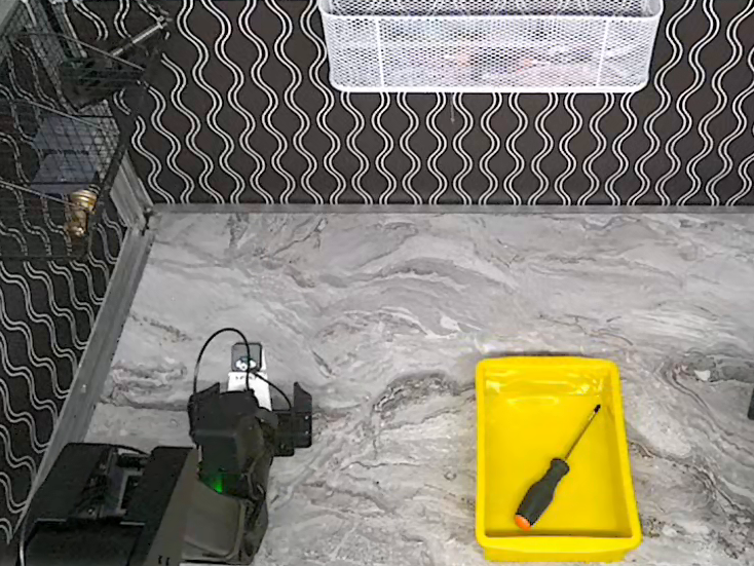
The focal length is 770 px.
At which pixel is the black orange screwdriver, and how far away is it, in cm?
(536, 500), 90.1 cm
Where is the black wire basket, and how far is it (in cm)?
(26, 161), 95.3 cm
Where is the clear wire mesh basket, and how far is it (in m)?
(439, 15), 0.608 m
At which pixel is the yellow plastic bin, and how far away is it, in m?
(554, 473), 0.933 m
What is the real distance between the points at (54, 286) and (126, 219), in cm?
23.8
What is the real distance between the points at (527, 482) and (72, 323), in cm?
67.4
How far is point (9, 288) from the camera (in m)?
0.922
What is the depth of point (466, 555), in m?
0.883
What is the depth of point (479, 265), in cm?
116.5
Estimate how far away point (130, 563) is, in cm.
47.3
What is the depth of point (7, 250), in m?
0.916
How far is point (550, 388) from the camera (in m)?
1.013
